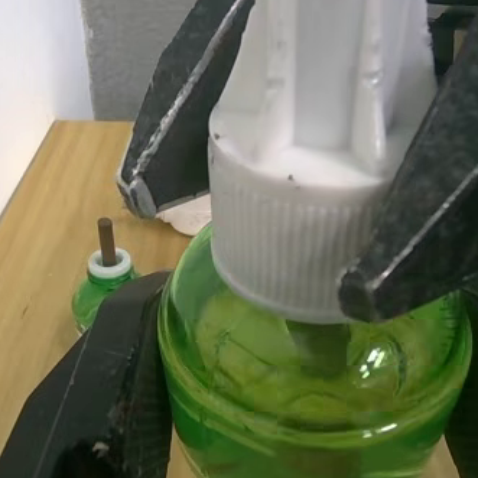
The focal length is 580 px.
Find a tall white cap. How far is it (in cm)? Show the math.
Location: (319, 111)
Opposite edges: (229, 80), (418, 126)
Size in pixels = √((418 − 229)² + (126 − 80)²) = 195 px
Physical size ≈ 2.0 cm
Distance = focal length × physical size / size in pixels = 580 × 2.0 / 195 = 5.9 cm
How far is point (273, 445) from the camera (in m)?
0.065
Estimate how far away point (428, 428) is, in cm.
6.9
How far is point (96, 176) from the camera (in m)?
0.480
